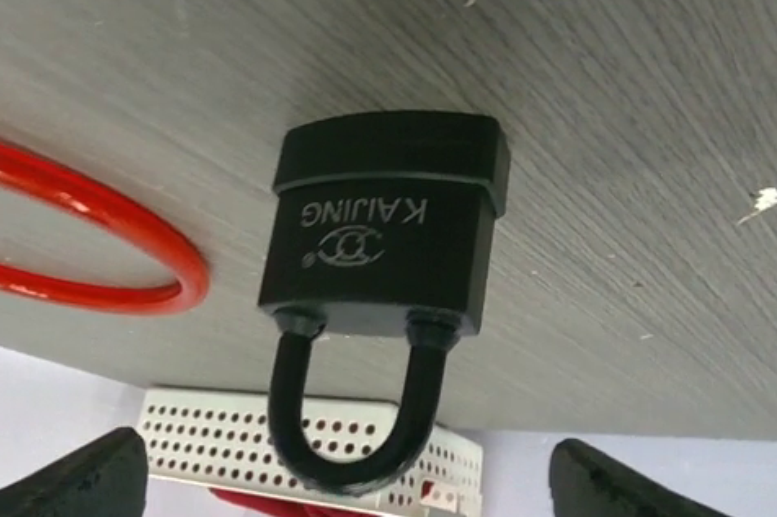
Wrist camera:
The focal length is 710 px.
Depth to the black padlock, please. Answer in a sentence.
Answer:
The image puts the black padlock at a depth of 16.1 cm.
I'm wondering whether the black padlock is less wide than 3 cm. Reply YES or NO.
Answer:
NO
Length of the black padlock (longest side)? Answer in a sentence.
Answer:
In the real world, the longest dimension of the black padlock is about 8.9 cm.
